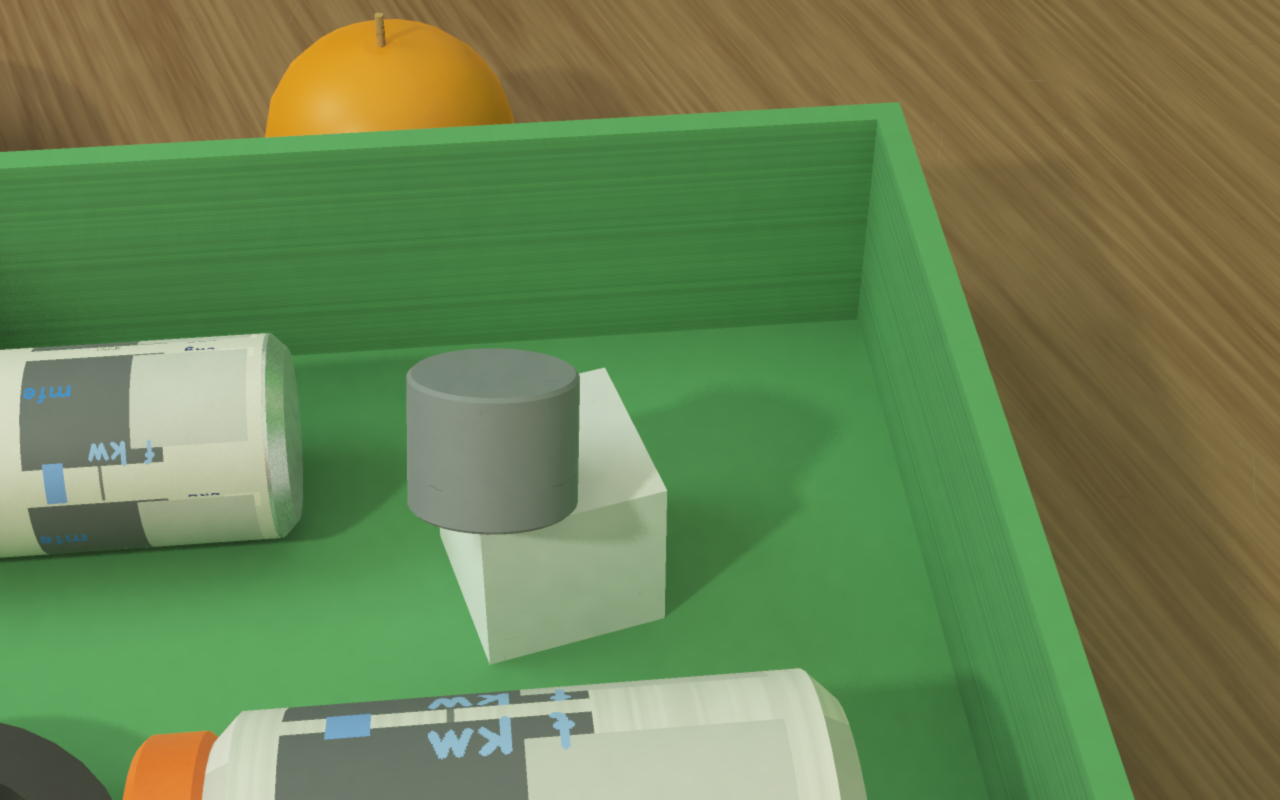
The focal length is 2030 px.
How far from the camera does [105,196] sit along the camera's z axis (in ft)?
1.782

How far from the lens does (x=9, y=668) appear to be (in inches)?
19.81

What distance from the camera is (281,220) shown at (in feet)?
1.820

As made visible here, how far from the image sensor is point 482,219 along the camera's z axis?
561mm

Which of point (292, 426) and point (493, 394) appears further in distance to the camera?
point (292, 426)

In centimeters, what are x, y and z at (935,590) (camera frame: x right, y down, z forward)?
(7.6, 4.9, 51.8)

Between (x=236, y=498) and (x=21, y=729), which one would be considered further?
(x=236, y=498)

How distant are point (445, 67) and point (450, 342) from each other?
0.080 metres

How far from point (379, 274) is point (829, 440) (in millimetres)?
135

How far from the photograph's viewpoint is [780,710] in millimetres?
391

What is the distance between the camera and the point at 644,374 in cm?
58.3

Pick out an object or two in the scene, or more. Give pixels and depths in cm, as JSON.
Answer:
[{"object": "cylinder", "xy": [492, 440], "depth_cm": 44.4}]

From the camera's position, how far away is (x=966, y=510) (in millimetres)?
479

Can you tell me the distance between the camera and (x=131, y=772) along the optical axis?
38.6 cm

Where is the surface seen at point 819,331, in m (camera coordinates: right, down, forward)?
(0.053, -0.020, 0.597)

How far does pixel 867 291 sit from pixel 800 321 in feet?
0.085

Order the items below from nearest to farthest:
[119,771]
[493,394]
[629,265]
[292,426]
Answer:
1. [493,394]
2. [119,771]
3. [292,426]
4. [629,265]

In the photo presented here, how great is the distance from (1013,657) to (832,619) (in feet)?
0.260
